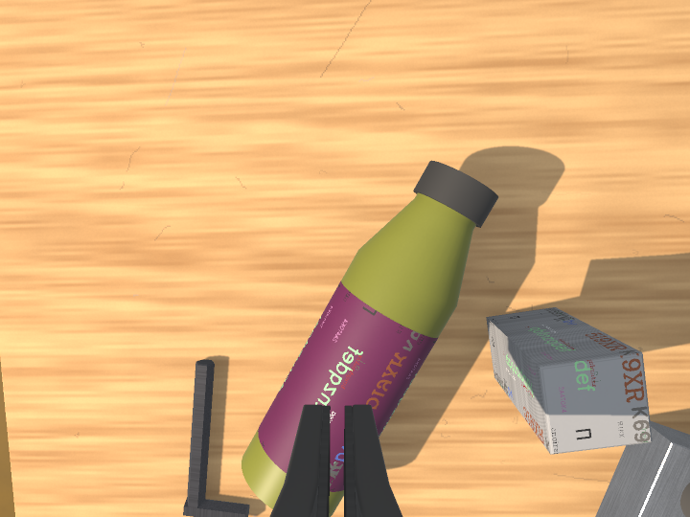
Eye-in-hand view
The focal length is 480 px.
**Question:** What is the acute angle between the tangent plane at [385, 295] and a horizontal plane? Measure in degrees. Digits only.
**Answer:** 16

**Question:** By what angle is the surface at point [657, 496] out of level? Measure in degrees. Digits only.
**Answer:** 0

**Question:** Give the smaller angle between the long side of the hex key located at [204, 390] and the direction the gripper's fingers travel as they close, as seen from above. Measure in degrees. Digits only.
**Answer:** 85

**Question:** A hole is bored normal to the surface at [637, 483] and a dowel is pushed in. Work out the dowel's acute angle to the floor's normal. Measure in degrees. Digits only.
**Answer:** 90

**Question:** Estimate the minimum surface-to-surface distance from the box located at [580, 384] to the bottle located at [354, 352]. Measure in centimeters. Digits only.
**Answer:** 2

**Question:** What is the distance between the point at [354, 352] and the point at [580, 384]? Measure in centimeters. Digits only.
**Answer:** 7

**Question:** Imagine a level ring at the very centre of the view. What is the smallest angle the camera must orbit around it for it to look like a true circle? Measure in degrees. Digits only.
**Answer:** 6

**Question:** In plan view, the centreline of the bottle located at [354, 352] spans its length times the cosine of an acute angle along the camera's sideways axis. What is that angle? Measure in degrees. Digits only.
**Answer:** 61

